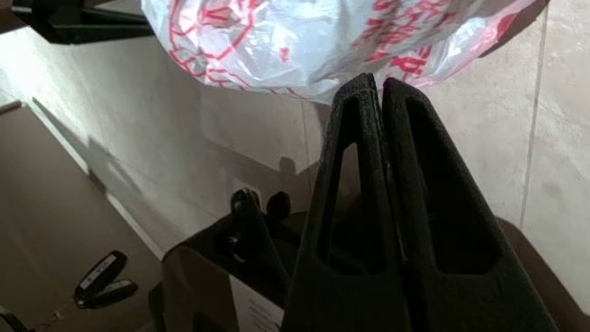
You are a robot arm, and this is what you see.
Of point [142, 61] and point [35, 170], which has the smaller depth?
Point [142, 61].
Which one is more distant from the lens: point [517, 124] or point [92, 170]?
Point [92, 170].
Depth estimate for point [152, 161], please. No need to be exact.
Approx. 1.2 m.
Compute the depth of point [88, 74] in camera coordinates. No need to be exact.
Approx. 1.3 m.
What is the distance between point [92, 170] and point [88, 74], measured point to point? No need to be exact.
Approx. 0.3 m.
How far is point [517, 124] away from point [140, 312]? No need to be exact.
Approx. 1.0 m.
